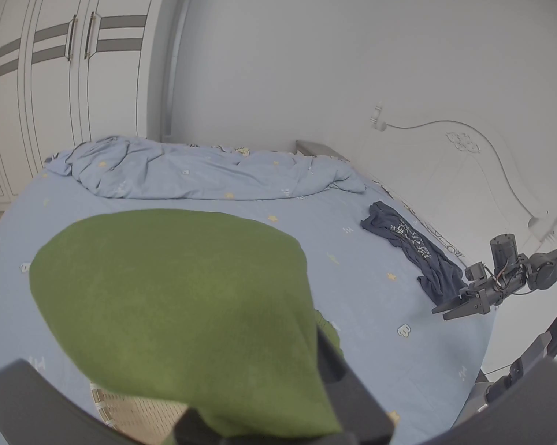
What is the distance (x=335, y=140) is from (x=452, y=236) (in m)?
1.35

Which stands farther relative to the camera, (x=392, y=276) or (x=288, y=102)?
(x=288, y=102)

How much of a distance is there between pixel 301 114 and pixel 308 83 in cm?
28.6

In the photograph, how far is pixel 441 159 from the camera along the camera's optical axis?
863mm

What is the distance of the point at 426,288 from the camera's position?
548 mm

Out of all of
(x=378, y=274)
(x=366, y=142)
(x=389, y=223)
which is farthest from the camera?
(x=366, y=142)

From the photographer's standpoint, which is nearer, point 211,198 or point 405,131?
point 211,198

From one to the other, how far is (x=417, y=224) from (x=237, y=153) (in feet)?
3.71

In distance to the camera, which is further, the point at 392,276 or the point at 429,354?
the point at 392,276

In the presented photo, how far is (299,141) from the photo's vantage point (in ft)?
5.65

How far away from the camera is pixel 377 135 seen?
1.27 meters

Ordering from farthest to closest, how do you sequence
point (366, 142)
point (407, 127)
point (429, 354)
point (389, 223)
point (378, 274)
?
point (366, 142)
point (407, 127)
point (389, 223)
point (378, 274)
point (429, 354)

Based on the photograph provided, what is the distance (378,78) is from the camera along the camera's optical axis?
1178mm

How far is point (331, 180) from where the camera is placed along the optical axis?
1.00 meters

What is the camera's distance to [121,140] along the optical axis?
2.092ft

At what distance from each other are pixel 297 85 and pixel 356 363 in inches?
72.00

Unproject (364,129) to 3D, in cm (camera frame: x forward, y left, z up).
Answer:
(138.2, -71.3, 76.7)

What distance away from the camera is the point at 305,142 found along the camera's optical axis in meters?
1.72

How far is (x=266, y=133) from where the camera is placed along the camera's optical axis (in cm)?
161.2

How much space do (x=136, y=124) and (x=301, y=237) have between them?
1034 mm

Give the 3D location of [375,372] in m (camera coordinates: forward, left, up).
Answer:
(0.318, -0.208, -0.329)

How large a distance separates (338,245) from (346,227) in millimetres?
138

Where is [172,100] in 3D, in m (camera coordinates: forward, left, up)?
(1.143, 0.805, 0.912)
